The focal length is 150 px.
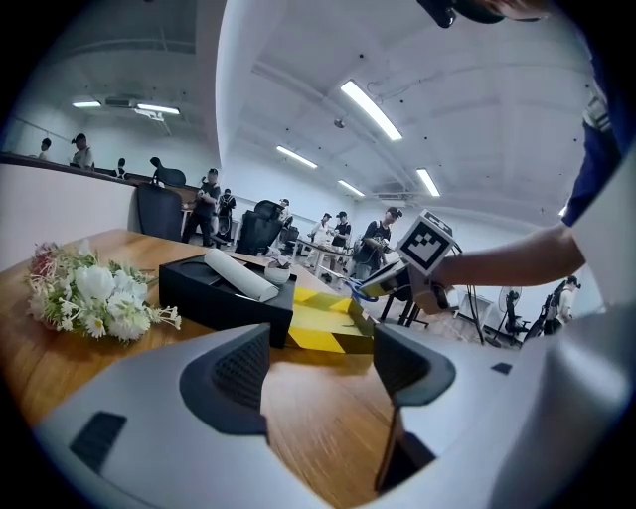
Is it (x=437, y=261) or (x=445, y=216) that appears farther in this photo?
(x=445, y=216)

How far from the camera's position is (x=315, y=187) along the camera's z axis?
16.952 feet

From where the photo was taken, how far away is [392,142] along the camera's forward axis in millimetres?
2850

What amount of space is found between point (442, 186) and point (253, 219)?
5.294 metres

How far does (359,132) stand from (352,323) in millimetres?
3776

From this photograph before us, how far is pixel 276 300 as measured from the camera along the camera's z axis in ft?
0.895

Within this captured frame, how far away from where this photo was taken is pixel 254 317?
217 mm

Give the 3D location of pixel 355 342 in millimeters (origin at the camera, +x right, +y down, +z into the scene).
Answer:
(67, 169, 259)

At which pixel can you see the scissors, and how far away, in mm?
(359, 289), 287 mm

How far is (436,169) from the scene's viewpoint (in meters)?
3.092

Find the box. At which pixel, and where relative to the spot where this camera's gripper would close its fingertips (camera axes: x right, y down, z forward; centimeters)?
(319, 325), offset (-0.9, 11.5, 22.3)

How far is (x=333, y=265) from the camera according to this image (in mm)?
3767

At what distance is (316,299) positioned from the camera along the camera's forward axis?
0.431 m

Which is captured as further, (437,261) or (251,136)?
(251,136)

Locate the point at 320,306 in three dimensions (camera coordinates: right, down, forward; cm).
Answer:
(0.1, 15.6, 43.1)

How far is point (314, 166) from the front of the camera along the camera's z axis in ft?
12.837

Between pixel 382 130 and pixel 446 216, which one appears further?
pixel 446 216

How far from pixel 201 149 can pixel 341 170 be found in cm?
434.6

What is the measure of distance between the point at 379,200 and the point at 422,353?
227.98 inches
